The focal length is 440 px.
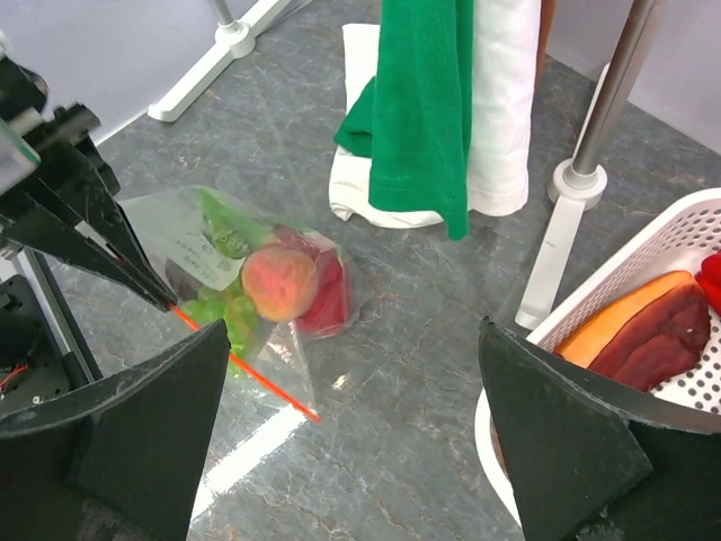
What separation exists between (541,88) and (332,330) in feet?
1.380

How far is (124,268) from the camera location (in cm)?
26.3

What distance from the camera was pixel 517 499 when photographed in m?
0.115

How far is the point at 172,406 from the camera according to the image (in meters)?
0.104

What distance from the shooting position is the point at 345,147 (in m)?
0.566

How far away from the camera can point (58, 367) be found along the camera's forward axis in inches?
19.86

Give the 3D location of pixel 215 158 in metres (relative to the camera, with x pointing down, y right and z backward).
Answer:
(-0.158, -0.200, -0.614)

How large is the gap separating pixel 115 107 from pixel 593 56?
0.727 m

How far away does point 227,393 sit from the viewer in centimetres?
47.1

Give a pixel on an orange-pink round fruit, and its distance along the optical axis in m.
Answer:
(278,283), 0.354 m

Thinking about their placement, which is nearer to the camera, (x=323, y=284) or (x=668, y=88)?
(x=323, y=284)

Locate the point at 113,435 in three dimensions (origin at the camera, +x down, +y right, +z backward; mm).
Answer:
(30, -44, -79)

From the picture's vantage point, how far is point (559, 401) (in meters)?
0.091

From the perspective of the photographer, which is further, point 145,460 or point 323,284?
point 323,284

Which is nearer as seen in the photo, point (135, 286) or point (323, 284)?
point (135, 286)

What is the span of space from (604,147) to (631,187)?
3.97 inches

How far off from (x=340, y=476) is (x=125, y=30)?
2.272 feet

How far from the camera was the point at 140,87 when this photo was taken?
0.728 metres

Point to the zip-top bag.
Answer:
[215,242]
